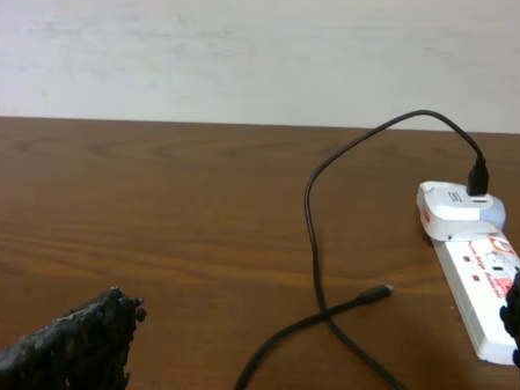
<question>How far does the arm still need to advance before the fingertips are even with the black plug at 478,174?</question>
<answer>roughly 23.5 centimetres</answer>
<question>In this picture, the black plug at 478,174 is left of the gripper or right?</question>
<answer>right</answer>
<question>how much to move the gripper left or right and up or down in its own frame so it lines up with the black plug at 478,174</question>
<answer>right by 15.2 centimetres; down by 6.3 centimetres</answer>
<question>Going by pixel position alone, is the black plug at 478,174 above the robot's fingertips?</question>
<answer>yes</answer>
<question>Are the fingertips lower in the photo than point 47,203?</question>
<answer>yes</answer>
